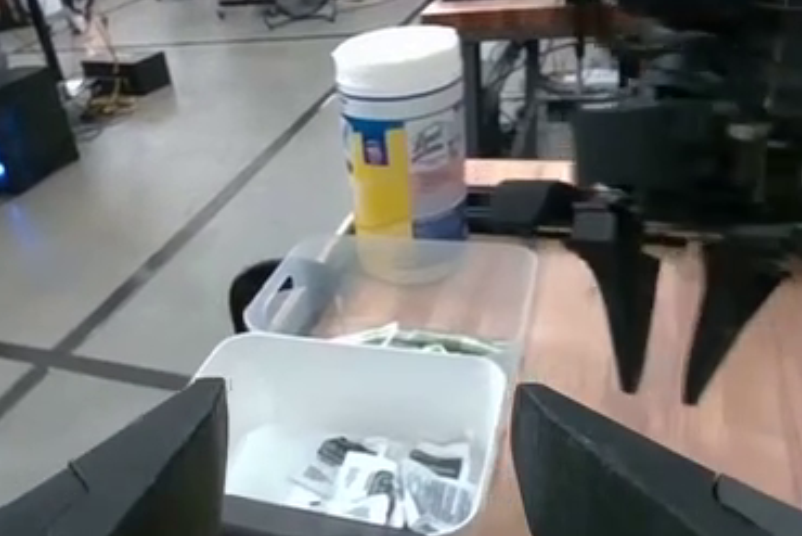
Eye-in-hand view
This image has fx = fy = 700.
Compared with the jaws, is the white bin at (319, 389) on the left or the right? left
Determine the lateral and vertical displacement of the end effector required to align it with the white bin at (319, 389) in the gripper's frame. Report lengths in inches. left: 0.5; down: 6.6
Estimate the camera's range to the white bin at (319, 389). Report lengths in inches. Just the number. 19.1
